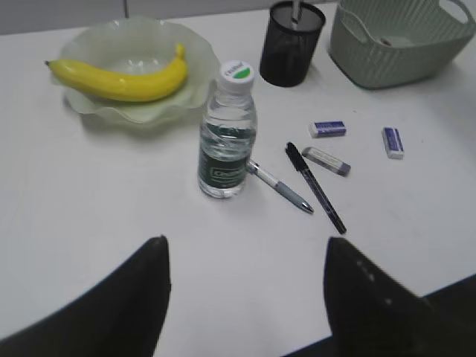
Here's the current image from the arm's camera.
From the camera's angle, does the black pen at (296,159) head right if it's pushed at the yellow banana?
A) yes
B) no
B

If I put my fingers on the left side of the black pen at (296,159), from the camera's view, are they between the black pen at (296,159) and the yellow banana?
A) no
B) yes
B

